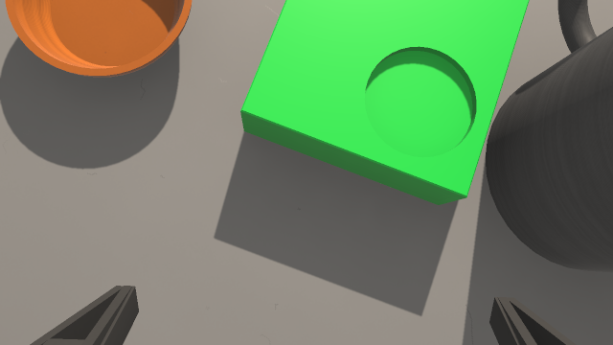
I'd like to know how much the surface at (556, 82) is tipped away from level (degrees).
90
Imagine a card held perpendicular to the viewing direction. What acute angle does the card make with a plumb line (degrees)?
80
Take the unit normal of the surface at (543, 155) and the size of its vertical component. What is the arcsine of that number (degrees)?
0
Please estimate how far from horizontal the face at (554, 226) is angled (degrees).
90
